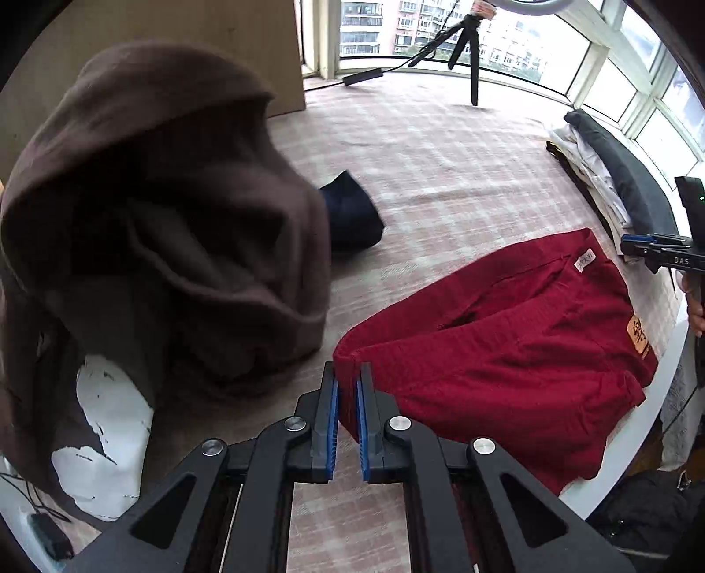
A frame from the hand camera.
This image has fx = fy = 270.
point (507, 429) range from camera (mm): 139
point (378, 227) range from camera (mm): 197
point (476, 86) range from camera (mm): 320
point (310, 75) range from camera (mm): 345
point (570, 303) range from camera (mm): 181
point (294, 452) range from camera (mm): 66
